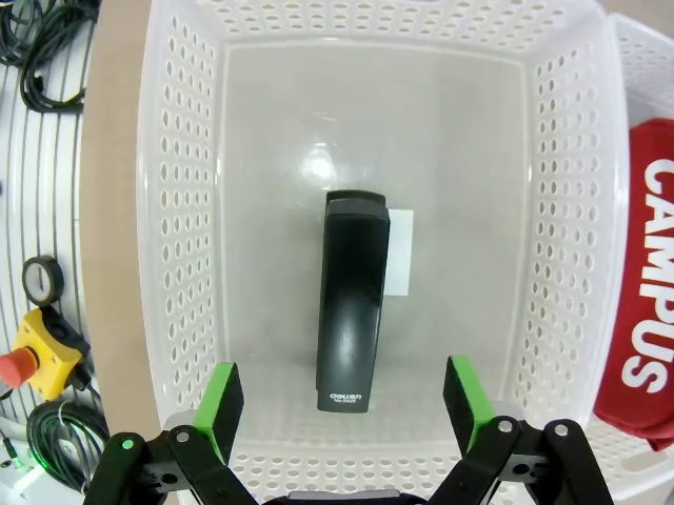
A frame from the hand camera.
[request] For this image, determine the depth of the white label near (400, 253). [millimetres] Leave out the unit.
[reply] 219
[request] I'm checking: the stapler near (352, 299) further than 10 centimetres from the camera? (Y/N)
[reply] Y
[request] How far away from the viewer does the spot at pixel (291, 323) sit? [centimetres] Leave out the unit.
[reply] 22.7
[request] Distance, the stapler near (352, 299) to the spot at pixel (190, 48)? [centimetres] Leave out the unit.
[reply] 14.7
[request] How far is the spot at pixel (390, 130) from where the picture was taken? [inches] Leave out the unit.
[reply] 8.1
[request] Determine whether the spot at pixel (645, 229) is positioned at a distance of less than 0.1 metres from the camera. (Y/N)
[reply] N
